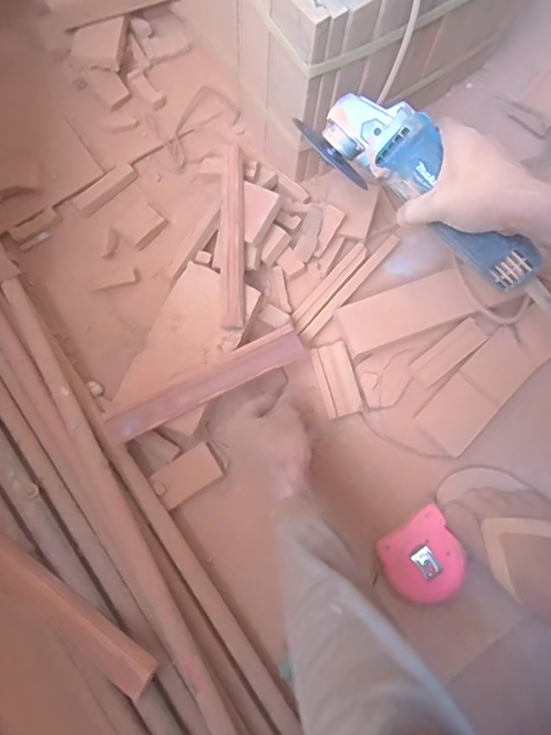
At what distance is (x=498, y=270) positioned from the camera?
0.464 metres

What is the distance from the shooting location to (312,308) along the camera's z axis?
63.7cm

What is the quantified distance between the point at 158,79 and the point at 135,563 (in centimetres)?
64.2

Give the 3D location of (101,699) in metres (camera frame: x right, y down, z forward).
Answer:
(-0.174, 0.333, 0.491)

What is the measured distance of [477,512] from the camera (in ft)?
1.796

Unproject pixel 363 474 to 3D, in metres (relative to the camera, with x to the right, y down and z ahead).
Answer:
(0.105, 0.127, 0.584)

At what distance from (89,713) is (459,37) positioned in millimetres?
860

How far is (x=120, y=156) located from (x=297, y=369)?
37.9 centimetres

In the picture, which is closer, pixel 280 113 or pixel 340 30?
pixel 340 30

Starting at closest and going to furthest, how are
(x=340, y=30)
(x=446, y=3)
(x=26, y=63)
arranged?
(x=340, y=30)
(x=446, y=3)
(x=26, y=63)

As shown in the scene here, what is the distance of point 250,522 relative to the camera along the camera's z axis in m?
0.567

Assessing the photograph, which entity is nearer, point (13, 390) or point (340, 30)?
point (340, 30)

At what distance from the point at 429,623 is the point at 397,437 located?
0.669 ft

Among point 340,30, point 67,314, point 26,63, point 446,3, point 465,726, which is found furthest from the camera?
point 26,63

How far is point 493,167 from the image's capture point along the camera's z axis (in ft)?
1.331

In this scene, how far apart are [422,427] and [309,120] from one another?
14.79 inches

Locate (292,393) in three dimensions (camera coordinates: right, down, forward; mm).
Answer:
(21, 32, 601)

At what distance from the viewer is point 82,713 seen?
0.489 meters

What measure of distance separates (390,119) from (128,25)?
480 mm

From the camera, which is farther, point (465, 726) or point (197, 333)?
point (197, 333)

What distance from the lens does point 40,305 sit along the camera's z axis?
2.067ft

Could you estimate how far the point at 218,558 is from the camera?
55.2 centimetres

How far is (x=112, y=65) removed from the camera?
0.669 m
